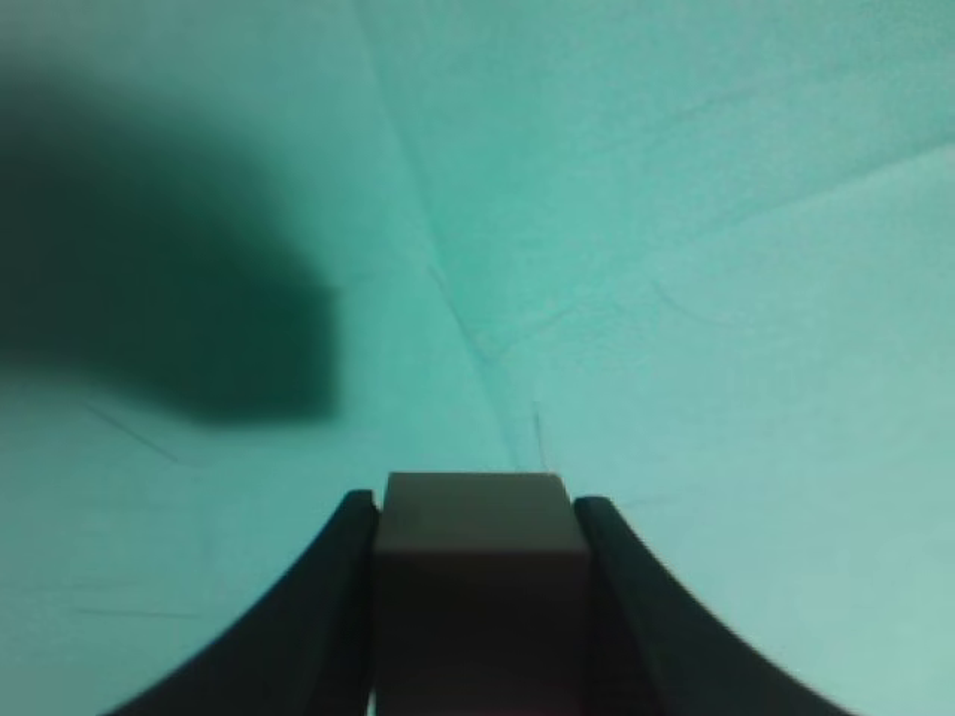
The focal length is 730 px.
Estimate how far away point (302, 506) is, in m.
0.185
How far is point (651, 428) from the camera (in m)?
0.195
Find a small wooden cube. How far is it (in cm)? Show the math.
Pixel: (482, 555)
Opposite edges: (375, 594), (588, 594)
Apparent span = 588 - 375 = 213 px
True span ≈ 3.0 cm
Distance = focal length * true span / apparent span = 730 * 3.0 / 213 = 10.3 cm
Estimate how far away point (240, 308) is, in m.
0.174
